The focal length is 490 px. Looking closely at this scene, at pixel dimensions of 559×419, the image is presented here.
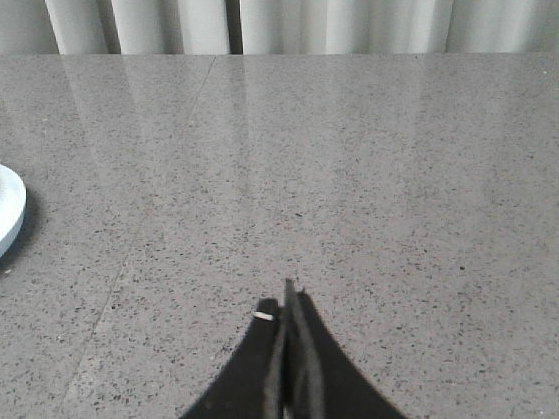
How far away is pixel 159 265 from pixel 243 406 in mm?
290

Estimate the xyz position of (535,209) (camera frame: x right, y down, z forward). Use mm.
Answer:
(202, 0, 393)

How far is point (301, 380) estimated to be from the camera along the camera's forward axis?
0.263ft

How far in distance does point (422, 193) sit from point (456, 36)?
37.5cm

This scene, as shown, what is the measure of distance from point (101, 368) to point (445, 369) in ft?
0.638

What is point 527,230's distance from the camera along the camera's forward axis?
0.373 metres

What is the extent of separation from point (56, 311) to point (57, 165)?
189 mm

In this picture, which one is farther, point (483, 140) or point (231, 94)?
point (231, 94)

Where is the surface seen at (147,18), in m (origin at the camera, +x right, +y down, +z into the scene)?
(-0.182, -0.263, 0.677)

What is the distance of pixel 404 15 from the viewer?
0.661 metres

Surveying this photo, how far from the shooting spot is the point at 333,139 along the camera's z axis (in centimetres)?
48.9

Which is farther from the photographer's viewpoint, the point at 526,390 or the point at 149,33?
the point at 149,33

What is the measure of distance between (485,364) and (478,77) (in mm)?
424

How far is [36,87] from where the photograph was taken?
1.999 feet

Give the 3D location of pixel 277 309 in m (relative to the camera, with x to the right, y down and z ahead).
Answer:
(0.000, 0.021, 0.105)

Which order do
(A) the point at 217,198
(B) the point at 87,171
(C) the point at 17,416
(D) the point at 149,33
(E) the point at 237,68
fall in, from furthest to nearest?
1. (D) the point at 149,33
2. (E) the point at 237,68
3. (B) the point at 87,171
4. (A) the point at 217,198
5. (C) the point at 17,416

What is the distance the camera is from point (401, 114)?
53.0 centimetres

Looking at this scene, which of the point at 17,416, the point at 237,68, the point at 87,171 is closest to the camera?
the point at 17,416

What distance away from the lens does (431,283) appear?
13.05 inches

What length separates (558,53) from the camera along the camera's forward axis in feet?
2.166

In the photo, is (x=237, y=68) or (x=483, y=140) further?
(x=237, y=68)

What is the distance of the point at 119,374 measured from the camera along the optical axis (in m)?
0.281

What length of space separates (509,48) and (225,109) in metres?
0.408
